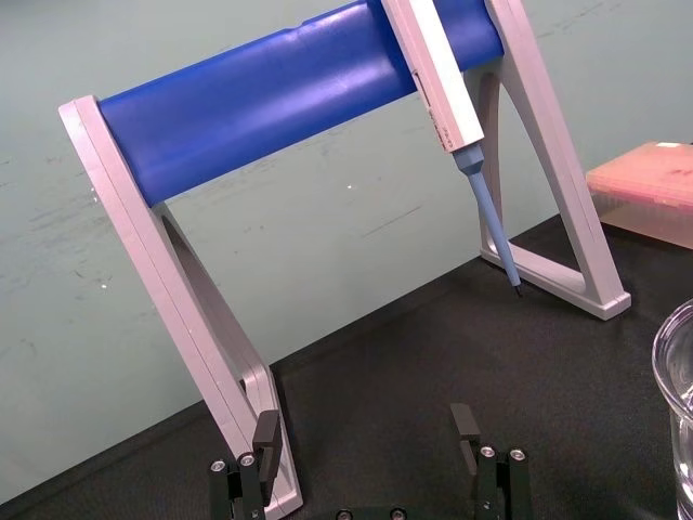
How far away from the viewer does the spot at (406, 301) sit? Around 42.7 cm
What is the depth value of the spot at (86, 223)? Around 59.0 cm
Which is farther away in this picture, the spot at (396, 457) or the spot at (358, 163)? The spot at (358, 163)
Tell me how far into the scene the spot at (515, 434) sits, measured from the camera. Around 26.3 cm
